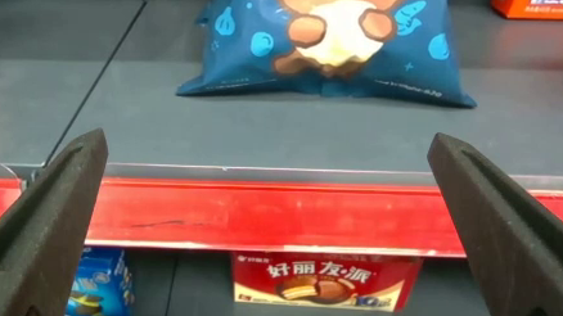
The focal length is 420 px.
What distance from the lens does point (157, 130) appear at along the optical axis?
269 mm

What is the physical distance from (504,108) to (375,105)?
95 mm

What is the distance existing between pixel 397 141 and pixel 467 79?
12.4 cm

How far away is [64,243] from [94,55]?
30.6cm

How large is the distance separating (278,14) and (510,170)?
173mm

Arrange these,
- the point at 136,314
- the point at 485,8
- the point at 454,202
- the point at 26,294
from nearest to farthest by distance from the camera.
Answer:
the point at 26,294, the point at 454,202, the point at 485,8, the point at 136,314

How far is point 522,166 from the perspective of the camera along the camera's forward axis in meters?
0.267

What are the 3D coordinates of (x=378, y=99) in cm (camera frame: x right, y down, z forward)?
(7.0, -4.3, 31.9)

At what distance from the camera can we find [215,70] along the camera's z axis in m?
0.293

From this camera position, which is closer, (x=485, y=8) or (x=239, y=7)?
(x=239, y=7)

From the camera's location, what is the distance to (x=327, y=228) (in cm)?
25.4

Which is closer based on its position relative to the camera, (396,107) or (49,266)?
(49,266)

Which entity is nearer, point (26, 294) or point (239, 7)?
point (26, 294)

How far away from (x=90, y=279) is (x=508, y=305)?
555mm

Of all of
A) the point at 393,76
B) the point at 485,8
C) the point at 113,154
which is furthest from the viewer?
the point at 485,8

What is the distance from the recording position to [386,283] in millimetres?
641

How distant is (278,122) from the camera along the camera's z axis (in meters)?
0.286

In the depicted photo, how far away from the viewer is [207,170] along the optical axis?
24.2cm

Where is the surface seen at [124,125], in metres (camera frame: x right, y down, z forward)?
(-0.105, -0.022, 0.271)

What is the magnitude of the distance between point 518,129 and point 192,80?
230 millimetres

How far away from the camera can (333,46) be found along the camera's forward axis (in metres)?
0.290

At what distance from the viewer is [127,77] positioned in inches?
12.69

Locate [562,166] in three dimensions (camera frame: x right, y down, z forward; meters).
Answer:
(0.168, 0.005, 0.270)
